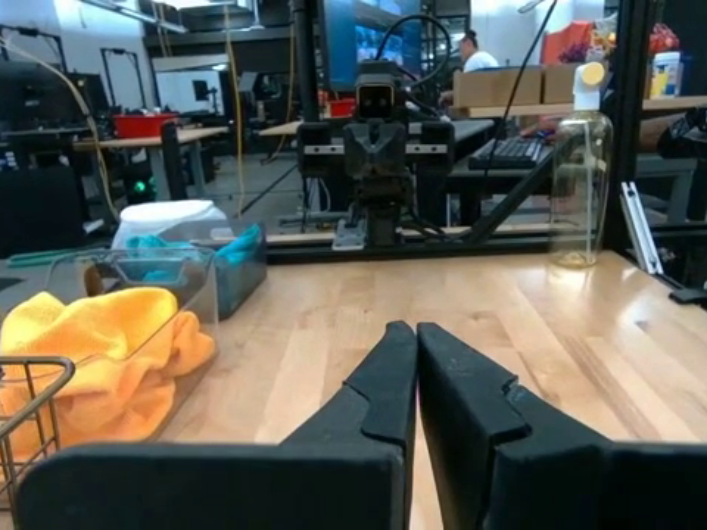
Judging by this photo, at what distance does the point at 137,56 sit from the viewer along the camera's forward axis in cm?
517.2

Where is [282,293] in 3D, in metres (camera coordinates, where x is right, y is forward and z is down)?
(-0.097, 0.656, 0.040)

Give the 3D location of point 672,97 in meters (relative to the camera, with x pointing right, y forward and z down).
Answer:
(1.552, 2.253, -0.813)

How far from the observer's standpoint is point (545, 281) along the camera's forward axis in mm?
626

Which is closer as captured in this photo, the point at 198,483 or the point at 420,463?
the point at 198,483

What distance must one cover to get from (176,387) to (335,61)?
3.334 feet

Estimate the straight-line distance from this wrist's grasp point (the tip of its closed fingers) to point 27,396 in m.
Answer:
0.307

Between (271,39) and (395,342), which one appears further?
(271,39)

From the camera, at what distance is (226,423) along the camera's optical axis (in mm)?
392

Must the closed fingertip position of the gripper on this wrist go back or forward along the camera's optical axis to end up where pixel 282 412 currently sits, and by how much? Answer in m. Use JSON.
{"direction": "forward", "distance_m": 0.290}

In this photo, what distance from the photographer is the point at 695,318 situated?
50.1 centimetres

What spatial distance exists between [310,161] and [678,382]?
44.8cm

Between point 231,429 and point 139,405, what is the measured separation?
7.6cm

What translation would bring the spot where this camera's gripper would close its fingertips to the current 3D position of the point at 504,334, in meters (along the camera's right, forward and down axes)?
(0.145, 0.388, 0.054)

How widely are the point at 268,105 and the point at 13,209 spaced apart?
8.529ft

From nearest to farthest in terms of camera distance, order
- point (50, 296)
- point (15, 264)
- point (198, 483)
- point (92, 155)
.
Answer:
point (198, 483)
point (50, 296)
point (15, 264)
point (92, 155)

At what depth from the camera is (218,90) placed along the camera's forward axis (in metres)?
5.190

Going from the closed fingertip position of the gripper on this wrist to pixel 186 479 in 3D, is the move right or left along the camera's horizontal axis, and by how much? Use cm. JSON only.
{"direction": "left", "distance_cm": 2.6}

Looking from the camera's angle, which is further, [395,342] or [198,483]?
[395,342]

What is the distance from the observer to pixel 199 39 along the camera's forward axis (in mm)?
5136

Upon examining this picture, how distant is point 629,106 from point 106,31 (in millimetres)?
5706

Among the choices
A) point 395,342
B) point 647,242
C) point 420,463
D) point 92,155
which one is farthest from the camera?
point 92,155

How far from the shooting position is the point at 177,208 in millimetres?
2514

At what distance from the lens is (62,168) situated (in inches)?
154.86

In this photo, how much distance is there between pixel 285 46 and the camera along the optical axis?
5.133 metres

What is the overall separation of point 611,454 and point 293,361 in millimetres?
458

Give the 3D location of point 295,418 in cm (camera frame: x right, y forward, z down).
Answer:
(-4.7, 38.9, 12.6)
